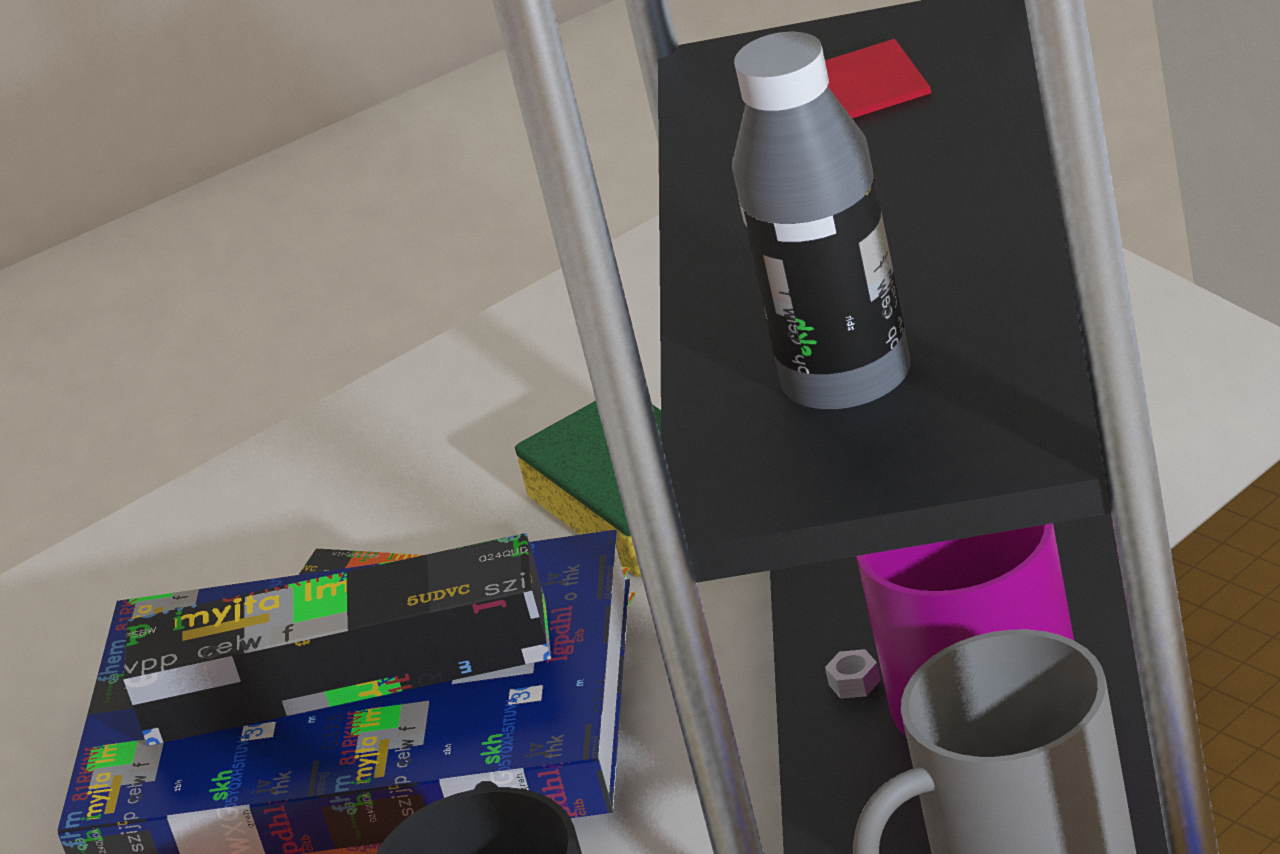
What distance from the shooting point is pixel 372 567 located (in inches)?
63.32

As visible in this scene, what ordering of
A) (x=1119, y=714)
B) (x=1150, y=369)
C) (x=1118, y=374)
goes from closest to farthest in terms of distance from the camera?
(x=1118, y=374), (x=1119, y=714), (x=1150, y=369)

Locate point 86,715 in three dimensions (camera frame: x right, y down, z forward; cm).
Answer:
(-25.3, 13.2, 170.5)

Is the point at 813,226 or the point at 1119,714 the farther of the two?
the point at 1119,714

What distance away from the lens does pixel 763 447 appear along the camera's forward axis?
1.302 m

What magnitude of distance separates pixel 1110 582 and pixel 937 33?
0.837 feet

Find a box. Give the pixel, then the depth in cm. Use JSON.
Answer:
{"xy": [336, 639], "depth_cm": 157.8}

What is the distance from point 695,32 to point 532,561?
92.39 inches

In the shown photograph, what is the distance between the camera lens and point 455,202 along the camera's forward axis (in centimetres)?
371.5

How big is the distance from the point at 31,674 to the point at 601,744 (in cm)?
32.6

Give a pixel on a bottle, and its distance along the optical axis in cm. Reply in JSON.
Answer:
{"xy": [815, 230], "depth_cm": 127.1}

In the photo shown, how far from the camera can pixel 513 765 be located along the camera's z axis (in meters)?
1.539

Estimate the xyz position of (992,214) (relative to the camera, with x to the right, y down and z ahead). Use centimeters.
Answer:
(13.2, -7.9, 139.6)

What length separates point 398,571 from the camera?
1.602m

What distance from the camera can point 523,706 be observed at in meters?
1.570

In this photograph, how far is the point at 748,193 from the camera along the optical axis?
127.3 centimetres

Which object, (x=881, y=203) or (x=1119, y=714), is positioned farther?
(x=1119, y=714)

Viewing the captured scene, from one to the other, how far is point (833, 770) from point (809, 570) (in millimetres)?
140

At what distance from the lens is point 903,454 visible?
1282mm
